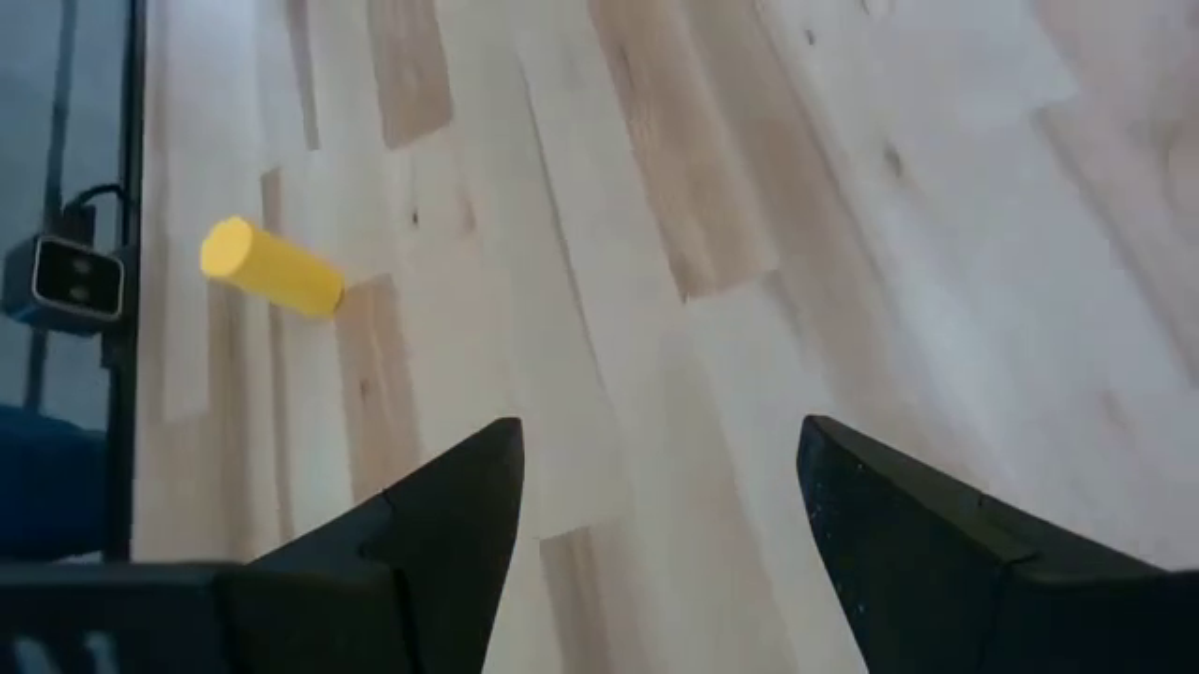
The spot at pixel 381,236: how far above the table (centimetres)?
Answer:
0.0
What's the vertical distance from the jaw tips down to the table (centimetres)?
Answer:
14.0
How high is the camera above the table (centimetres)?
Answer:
24.8
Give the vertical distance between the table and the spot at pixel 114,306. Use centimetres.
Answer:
1.5
